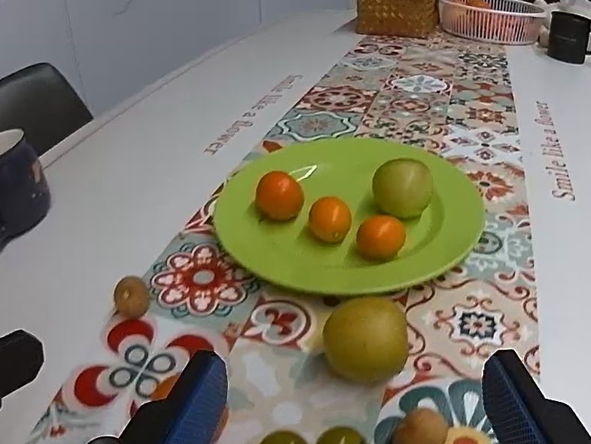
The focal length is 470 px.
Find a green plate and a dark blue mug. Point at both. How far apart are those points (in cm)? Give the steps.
Green plate: pixel (282, 254), depth ≈ 34.1 cm
Dark blue mug: pixel (7, 190), depth ≈ 34.7 cm
Difference in the image plane ≈ 27.9 cm
Depth difference = 34.7 - 34.1 = 0.6 cm
Straight-line distance = sqrt(difference in the image plane^2 + depth difference^2) = sqrt(27.9^2 + 0.6^2) = 27.9 cm
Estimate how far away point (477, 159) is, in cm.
48.2
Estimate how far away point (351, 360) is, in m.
0.24
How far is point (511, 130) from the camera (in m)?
0.54
